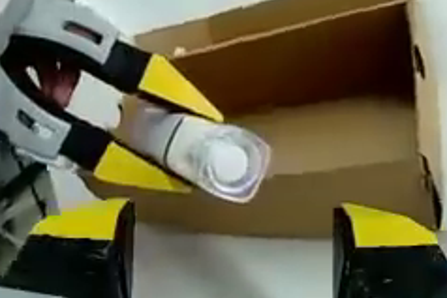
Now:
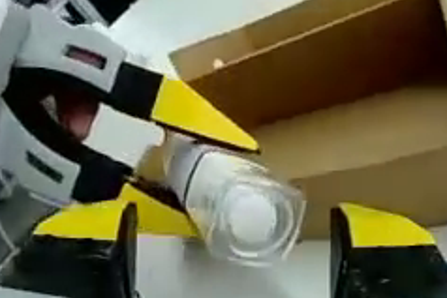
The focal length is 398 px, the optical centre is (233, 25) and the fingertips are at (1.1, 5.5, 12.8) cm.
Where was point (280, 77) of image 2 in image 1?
[238, 72]
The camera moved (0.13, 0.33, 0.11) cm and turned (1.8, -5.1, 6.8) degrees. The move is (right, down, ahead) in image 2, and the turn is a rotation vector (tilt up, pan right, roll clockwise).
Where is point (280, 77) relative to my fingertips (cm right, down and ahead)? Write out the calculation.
Same point in image 1: (238, 72)
Lens distortion: small
Without the rotation = (238, 72) rotated by (-1.8, 5.1, -6.8) degrees = (280, 82)
Parallax in y = 82 − 77 = 5 px, too small to triangulate
Depth ≈ 38.7 cm
Right of the camera ≈ 4.7 cm
Down from the camera ≈ 5.2 cm
From the fingertips = (right, down, depth) − fingertips = (4.7, 5.2, 38.7) − (1.1, 5.5, 12.8) = (3.6, -0.3, 25.9) cm
If I closed now, would that point be between the fingertips? no
